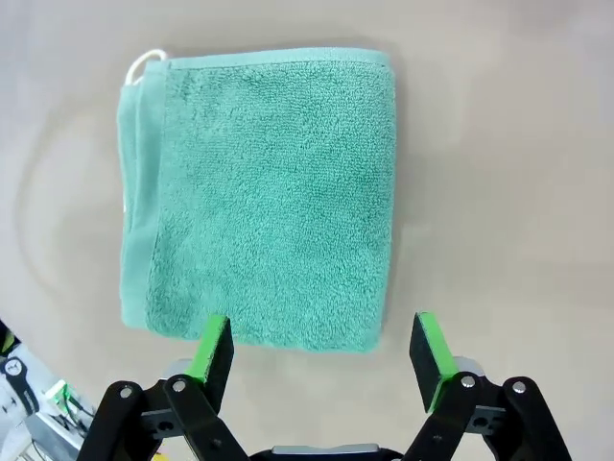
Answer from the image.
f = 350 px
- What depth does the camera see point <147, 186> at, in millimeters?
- 201 mm
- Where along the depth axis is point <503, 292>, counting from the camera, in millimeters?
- 196 mm
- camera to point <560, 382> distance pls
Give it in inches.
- 8.0 in
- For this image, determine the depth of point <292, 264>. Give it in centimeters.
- 19.8 cm
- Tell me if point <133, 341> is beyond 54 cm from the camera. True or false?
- False
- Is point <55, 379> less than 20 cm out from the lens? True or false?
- False
